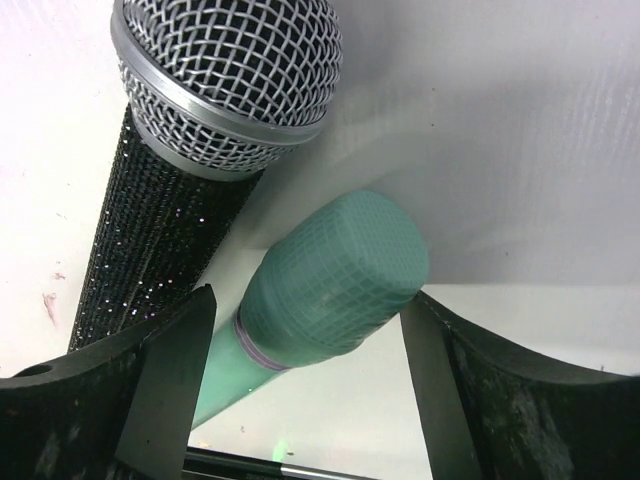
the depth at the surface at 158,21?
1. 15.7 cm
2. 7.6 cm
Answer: 2
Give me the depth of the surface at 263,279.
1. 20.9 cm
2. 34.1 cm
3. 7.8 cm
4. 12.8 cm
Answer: 4
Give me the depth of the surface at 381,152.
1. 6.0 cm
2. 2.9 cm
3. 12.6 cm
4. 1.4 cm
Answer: 3
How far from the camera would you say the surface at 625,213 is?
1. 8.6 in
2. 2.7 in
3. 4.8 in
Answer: 3
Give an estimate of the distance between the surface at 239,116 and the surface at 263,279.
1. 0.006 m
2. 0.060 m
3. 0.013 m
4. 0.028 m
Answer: 2
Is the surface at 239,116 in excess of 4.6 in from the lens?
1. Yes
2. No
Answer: 2
